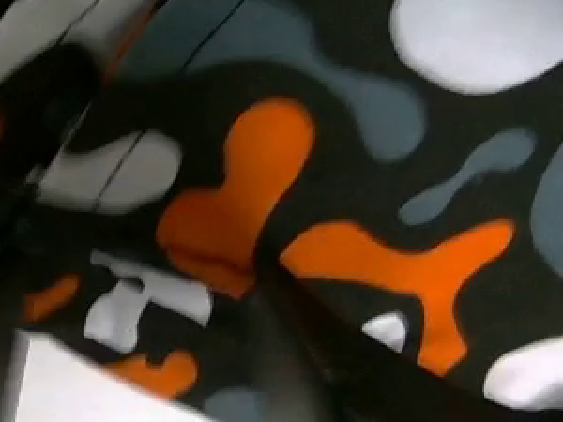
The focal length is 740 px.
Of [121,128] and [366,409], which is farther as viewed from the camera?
[121,128]

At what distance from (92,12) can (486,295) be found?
0.317 ft

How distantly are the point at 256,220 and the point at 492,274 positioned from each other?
49 millimetres

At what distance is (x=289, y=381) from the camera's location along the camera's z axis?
0.098m

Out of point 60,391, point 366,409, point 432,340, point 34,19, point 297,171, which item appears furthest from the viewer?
point 60,391

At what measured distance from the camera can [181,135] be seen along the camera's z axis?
12.3 cm

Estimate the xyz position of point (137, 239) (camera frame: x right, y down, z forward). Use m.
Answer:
(-0.027, 0.005, 0.137)

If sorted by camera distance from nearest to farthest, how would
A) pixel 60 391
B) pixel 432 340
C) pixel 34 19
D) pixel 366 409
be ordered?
pixel 366 409 → pixel 34 19 → pixel 432 340 → pixel 60 391

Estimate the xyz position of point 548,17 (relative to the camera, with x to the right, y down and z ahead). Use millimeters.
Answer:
(39, -29, 117)

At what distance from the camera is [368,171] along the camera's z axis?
134 millimetres

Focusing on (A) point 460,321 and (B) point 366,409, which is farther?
(A) point 460,321

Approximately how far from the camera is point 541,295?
0.520 feet

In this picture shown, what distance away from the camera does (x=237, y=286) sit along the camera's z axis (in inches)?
5.76

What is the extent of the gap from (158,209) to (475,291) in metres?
0.067

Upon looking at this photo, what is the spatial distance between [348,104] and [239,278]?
0.042 metres

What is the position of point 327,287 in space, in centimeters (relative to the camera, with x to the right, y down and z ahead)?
(0.8, 1.5, 15.0)

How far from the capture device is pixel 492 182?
0.453 ft

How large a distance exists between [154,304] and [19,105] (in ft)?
0.177

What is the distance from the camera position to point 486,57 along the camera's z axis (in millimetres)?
120

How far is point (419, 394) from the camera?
0.272ft

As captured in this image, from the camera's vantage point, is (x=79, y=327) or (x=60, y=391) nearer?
(x=79, y=327)

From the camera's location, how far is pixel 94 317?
0.500 feet
